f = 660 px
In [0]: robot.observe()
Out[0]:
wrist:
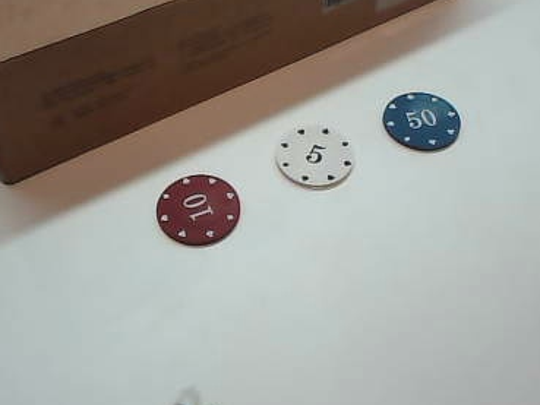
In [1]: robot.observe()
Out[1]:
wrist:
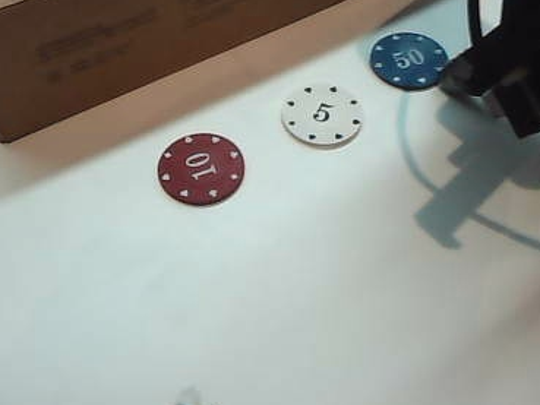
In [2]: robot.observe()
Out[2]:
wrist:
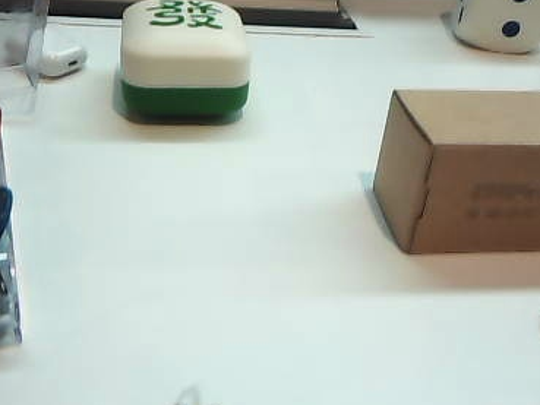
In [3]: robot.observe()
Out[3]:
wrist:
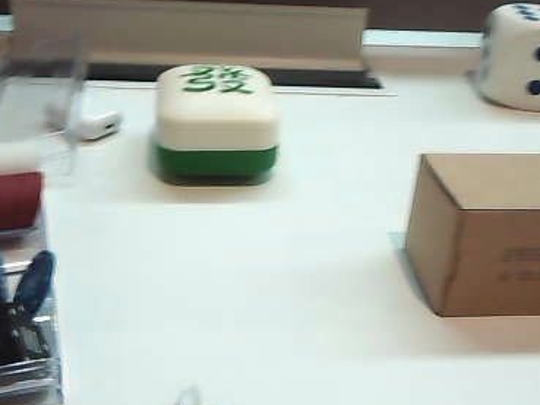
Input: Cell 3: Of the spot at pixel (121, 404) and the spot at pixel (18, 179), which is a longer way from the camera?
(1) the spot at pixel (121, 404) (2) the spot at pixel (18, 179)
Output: (2) the spot at pixel (18, 179)
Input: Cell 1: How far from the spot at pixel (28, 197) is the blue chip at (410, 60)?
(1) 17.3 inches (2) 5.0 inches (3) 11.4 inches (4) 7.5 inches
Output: (4) 7.5 inches
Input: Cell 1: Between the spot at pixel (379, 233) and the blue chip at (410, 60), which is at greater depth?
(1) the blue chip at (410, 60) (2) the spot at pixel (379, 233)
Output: (1) the blue chip at (410, 60)
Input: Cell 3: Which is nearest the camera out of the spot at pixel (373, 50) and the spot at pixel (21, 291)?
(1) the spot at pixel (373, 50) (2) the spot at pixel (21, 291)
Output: (2) the spot at pixel (21, 291)
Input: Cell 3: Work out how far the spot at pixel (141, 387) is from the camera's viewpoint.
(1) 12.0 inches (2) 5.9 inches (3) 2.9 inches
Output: (1) 12.0 inches
